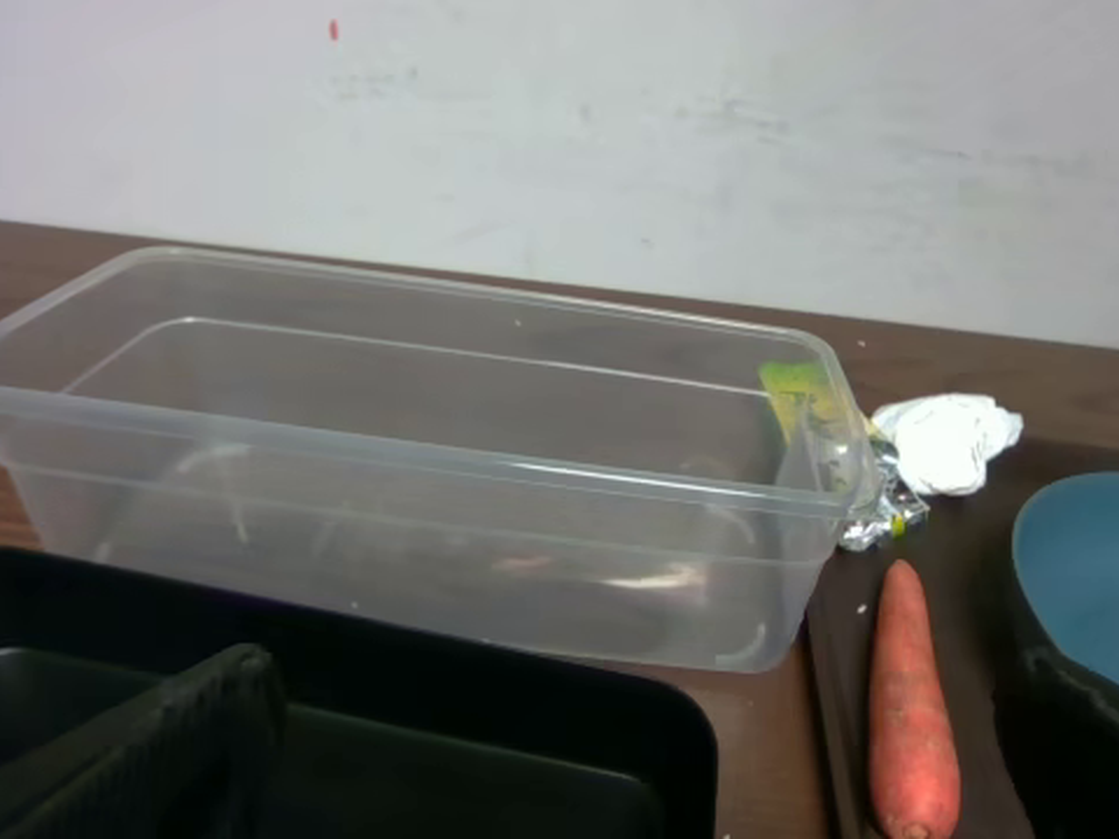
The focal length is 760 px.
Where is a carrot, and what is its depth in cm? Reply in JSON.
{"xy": [912, 756], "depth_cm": 24.8}
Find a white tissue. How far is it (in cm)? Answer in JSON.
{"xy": [954, 429], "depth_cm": 43.8}
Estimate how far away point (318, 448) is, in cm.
23.6
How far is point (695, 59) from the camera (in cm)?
52.3
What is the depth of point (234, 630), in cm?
25.2
